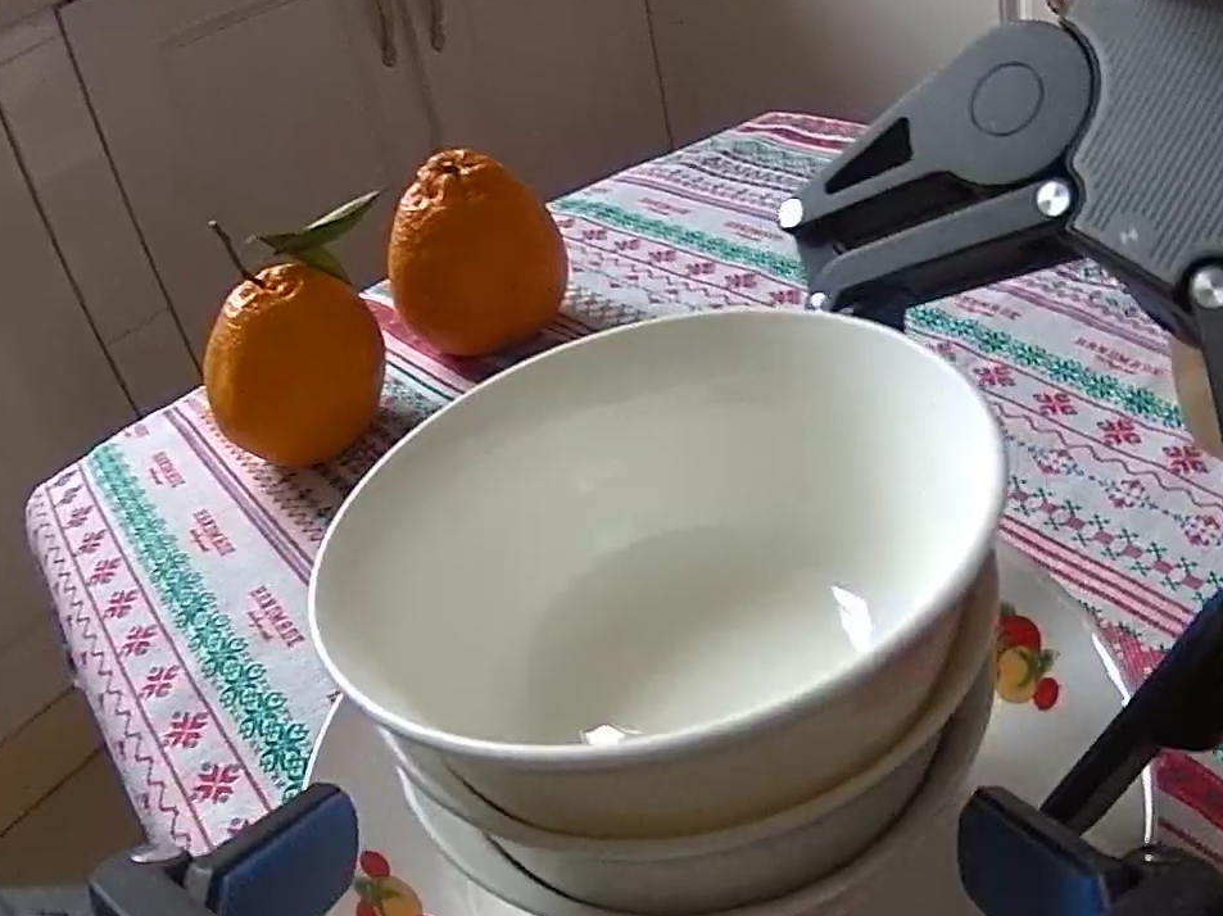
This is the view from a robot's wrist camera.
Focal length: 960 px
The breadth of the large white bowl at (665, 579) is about 9.9 cm.
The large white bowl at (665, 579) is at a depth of 18.6 cm.
